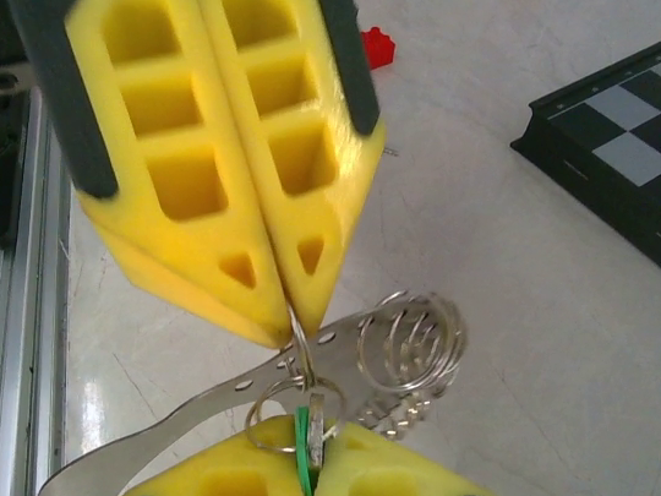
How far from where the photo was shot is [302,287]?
3.04 inches

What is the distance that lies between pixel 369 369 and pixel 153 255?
3.12 inches

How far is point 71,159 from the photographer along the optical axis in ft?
0.22

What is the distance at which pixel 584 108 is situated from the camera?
0.38 metres

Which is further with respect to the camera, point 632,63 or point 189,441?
point 632,63

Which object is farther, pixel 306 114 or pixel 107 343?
pixel 107 343

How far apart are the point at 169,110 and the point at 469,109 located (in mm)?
403

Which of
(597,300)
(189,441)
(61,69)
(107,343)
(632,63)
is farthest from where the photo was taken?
(632,63)

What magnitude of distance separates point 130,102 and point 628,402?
317 millimetres

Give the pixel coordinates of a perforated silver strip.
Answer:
(148,441)

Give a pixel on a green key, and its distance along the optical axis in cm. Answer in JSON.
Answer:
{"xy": [302, 443], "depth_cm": 7.6}

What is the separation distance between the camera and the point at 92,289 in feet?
1.01

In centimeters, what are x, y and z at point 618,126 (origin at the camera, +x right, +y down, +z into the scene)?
(21.2, -8.9, 36.9)

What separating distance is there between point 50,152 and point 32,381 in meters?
0.20

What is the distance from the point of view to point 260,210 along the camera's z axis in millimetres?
76

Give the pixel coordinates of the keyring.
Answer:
(304, 344)

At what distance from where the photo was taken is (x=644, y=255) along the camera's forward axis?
0.35 meters

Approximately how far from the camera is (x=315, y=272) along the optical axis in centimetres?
7.9

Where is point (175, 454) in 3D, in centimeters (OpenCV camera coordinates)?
(-8.4, 11.3, 25.2)

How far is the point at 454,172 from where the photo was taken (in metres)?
0.39

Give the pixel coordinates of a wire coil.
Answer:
(410, 339)
